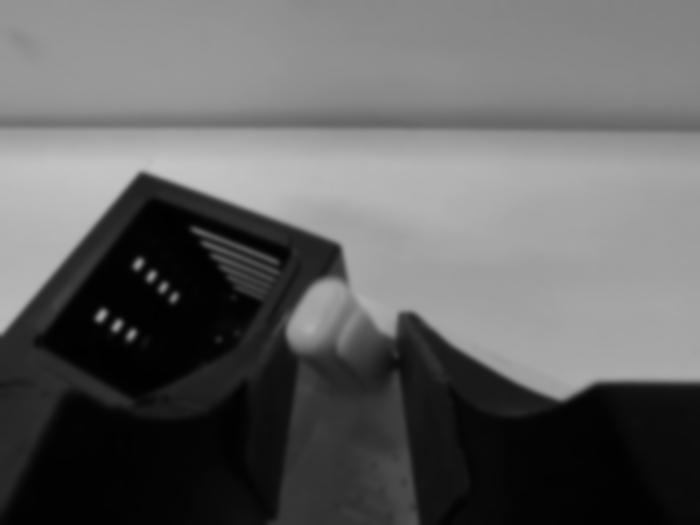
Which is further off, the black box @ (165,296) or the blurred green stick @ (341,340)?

black box

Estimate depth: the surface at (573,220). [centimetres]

31.7

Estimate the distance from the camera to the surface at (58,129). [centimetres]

41.0

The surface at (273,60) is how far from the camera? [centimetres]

33.4

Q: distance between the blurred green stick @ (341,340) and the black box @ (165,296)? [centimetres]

13.6

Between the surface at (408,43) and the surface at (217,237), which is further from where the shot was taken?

surface at (408,43)

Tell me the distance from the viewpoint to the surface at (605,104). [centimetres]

34.0

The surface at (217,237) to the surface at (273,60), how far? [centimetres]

19.5

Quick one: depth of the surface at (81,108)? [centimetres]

39.5

